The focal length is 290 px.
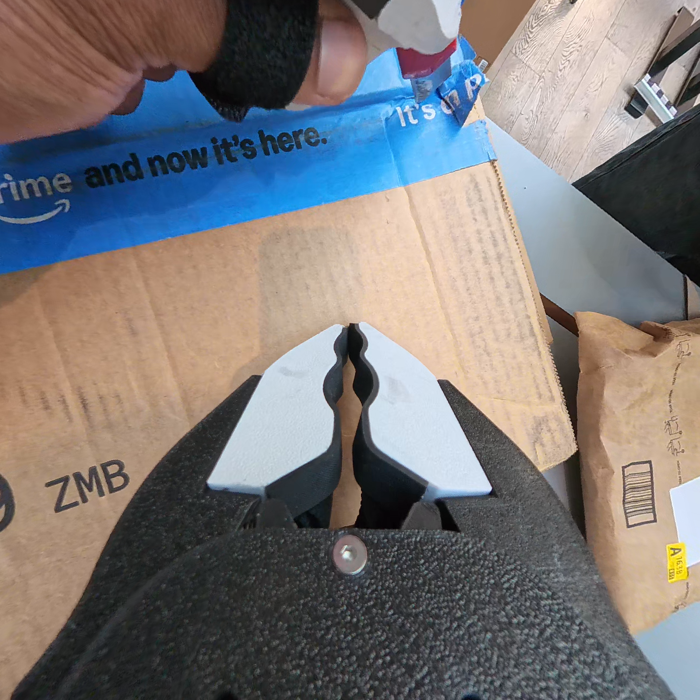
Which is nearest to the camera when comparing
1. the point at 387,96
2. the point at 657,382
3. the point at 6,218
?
the point at 6,218

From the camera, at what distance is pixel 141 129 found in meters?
0.130

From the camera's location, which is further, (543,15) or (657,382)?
(543,15)

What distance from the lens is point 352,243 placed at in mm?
146

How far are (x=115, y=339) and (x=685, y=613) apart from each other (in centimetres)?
77.8

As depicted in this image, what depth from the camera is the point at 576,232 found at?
1.358 feet

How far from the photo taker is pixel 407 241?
14.9 centimetres

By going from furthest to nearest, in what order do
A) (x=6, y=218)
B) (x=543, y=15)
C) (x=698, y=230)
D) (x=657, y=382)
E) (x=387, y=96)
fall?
1. (x=543, y=15)
2. (x=698, y=230)
3. (x=657, y=382)
4. (x=387, y=96)
5. (x=6, y=218)

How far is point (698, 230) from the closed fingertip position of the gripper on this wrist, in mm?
549

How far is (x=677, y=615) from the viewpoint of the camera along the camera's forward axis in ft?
1.414

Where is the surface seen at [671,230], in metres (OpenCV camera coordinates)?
(0.454, -0.169, 0.415)

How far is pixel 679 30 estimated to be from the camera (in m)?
1.305

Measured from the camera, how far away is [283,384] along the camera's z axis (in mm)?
92

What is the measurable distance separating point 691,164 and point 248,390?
589 millimetres

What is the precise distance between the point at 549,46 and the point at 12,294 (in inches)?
76.83

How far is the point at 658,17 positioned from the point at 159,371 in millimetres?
2441

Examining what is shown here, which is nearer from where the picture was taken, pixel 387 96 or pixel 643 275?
pixel 387 96

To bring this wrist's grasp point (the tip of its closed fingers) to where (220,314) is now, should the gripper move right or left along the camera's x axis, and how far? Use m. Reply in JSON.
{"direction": "left", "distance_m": 0.059}

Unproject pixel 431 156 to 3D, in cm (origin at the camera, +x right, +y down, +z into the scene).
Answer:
(4.1, -9.9, 15.0)

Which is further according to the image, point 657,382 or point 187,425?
point 657,382

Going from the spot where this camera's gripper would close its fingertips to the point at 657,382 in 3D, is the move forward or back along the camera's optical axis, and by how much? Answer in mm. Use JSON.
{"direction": "forward", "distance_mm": 184}

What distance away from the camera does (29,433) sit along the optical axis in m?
0.120

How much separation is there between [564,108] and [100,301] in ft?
5.978

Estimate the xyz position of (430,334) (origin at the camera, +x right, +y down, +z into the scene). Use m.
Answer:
(0.041, -0.008, 0.151)

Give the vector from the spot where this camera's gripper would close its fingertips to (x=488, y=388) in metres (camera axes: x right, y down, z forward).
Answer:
(0.073, 0.029, 0.009)

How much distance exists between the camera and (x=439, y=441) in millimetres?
75

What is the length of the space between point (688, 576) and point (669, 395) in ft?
0.750
